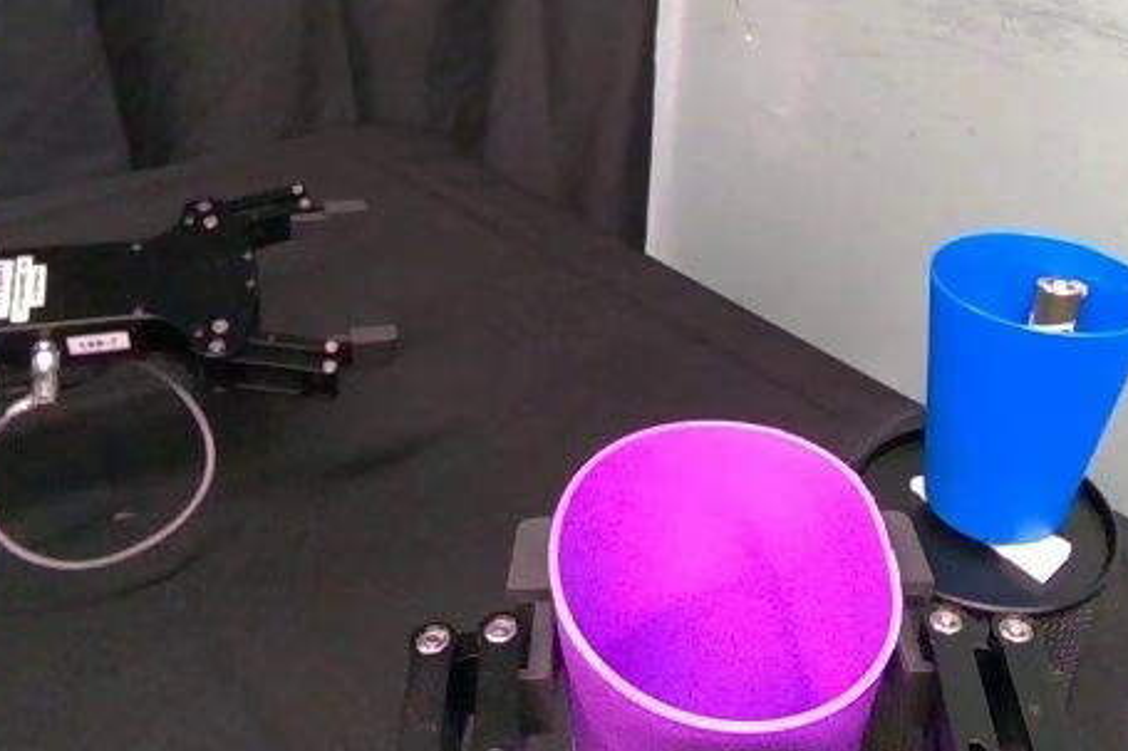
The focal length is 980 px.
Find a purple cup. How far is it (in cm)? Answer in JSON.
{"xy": [717, 593], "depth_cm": 16.8}
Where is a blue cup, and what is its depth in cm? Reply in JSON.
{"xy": [1037, 412], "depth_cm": 26.8}
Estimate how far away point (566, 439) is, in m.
0.498
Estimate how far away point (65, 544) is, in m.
0.420
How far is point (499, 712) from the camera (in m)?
0.125
